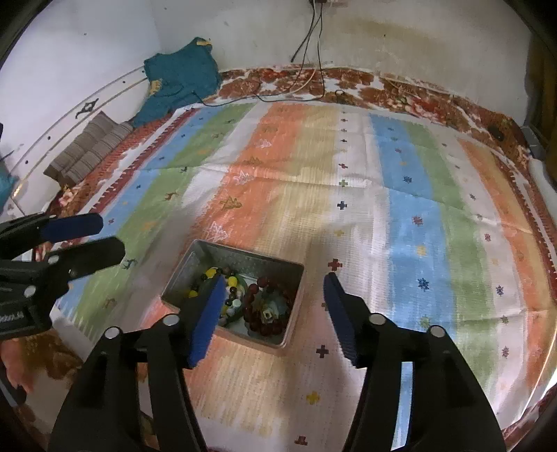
The distance between the lens and the teal garment located at (178, 77) is 29.8in.
Measured from the camera, the striped cloth located at (383, 209) is 13.0in away.
For the small metal tin located at (205, 252) versus the point at (393, 166), the deeper object is the point at (393, 166).
From the lens, the point at (155, 77) is about 30.7in away.
The point at (187, 331) has a depth from the camera of 2.8in.
The estimated distance from the striped cloth located at (383, 209) to the teal garment located at (178, 77) is 41.1in.
Along the camera's viewing axis, the point at (291, 406) is 6.6in out.
As the crow flies, the point at (393, 166) to the point at (351, 340) is 17.5in.
